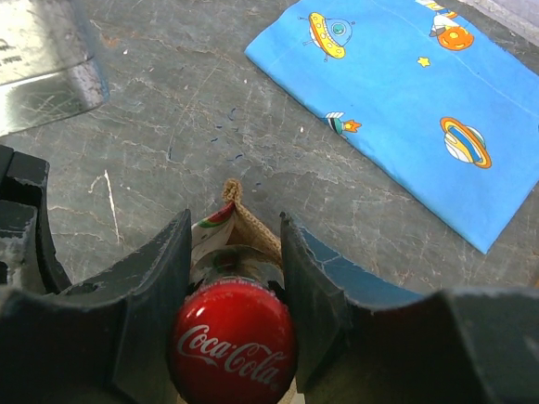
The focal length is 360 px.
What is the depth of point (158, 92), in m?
0.350
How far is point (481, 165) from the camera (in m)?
0.330
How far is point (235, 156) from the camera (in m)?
0.338
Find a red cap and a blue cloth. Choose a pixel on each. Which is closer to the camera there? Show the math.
Red cap: pixel (233, 348), depth ≈ 8.5 cm
Blue cloth: pixel (410, 83), depth ≈ 34.6 cm
Compare the depths: 8.5 < 34.6
Closer: red cap
